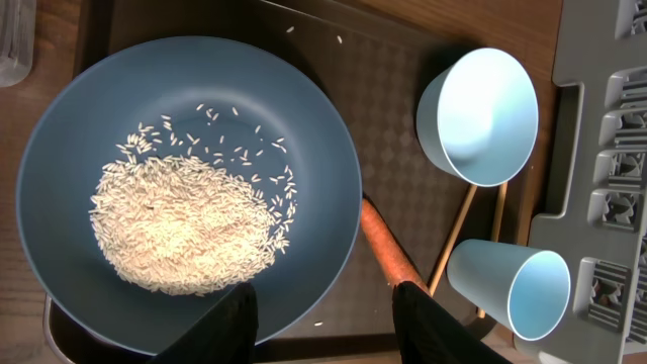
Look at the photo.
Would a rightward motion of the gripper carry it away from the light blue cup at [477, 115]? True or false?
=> false
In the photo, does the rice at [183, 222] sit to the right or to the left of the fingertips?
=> left
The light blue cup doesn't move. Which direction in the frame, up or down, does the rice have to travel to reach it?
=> up
